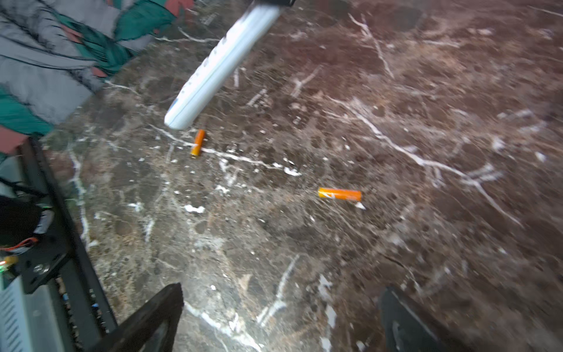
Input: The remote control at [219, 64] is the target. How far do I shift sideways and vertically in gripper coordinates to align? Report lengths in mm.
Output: left by 49, then up by 96
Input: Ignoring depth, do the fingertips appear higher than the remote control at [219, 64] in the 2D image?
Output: no
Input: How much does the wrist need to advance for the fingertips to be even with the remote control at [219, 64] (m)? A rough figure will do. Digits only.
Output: 0.13
